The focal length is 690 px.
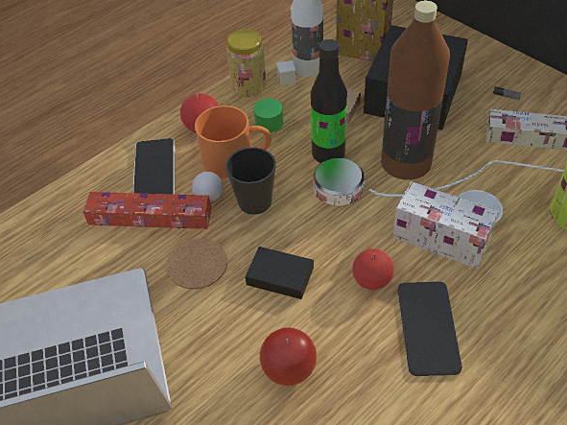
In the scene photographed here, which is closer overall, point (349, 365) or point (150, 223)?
point (349, 365)

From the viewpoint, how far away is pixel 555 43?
1.33m

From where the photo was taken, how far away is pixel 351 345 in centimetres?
97.8

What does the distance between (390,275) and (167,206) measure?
0.38 meters

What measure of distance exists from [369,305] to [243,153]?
32.0cm

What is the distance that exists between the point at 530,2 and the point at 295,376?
874 millimetres

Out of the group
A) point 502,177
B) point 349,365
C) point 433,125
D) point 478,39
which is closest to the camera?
point 349,365

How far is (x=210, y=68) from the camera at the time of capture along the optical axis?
2762 millimetres

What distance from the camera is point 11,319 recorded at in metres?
1.02

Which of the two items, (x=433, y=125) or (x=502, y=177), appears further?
(x=502, y=177)

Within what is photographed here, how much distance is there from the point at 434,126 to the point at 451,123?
179 mm

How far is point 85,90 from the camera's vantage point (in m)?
2.71

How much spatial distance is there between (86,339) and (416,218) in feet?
1.69

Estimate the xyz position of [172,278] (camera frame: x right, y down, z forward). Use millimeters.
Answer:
(-172, 102, 1063)

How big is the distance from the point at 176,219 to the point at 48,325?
0.25 m

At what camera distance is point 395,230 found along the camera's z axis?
108.2 centimetres

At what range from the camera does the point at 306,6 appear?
4.116ft

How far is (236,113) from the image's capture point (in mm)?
1197

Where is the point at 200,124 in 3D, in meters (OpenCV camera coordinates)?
(-0.144, -0.152, 1.187)

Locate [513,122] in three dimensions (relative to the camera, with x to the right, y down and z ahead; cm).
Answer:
(40.3, -15.8, 120.2)

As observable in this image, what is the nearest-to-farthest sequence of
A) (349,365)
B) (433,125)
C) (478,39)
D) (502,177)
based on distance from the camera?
(349,365), (433,125), (502,177), (478,39)

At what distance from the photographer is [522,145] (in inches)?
47.91
